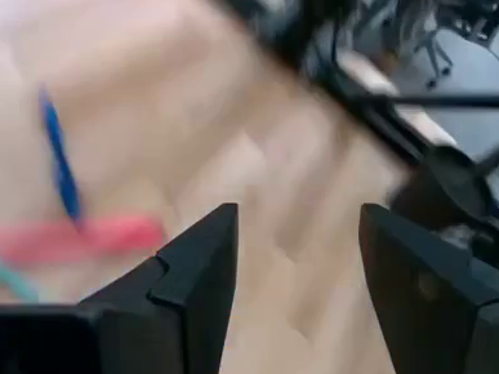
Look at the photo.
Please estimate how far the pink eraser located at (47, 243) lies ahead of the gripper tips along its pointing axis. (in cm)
20.1

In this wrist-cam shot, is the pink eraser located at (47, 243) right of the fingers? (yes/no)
No.

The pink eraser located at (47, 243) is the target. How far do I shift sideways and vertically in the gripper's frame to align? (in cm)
19.5 to the left, then 13.4 down

